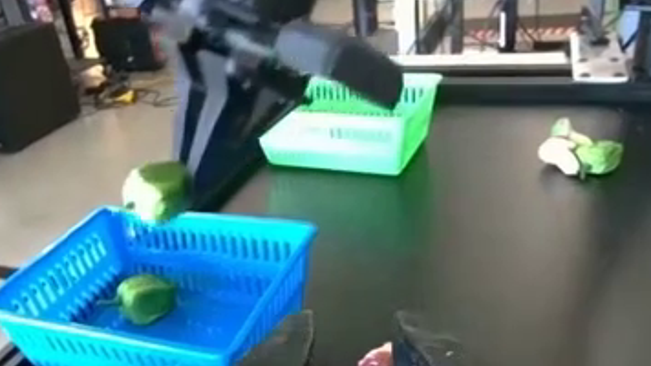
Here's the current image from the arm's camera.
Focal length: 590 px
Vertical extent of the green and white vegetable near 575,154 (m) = 0.021
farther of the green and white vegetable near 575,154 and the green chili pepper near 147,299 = green and white vegetable
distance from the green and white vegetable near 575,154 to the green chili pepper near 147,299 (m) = 0.341
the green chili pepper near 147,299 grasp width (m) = 0.032
